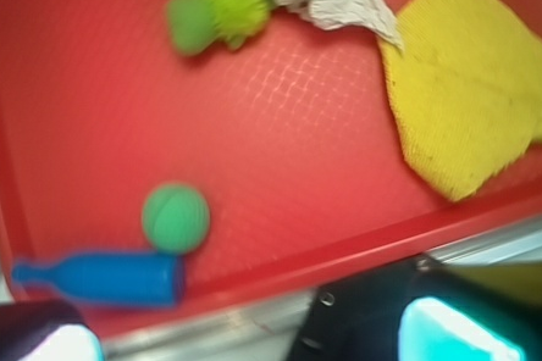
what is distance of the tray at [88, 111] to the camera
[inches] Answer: roughly 10.7 inches
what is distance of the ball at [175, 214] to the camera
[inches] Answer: roughly 8.9 inches
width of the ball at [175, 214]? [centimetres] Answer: roughly 3.8 centimetres
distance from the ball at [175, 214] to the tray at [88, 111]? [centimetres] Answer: roughly 10.3 centimetres
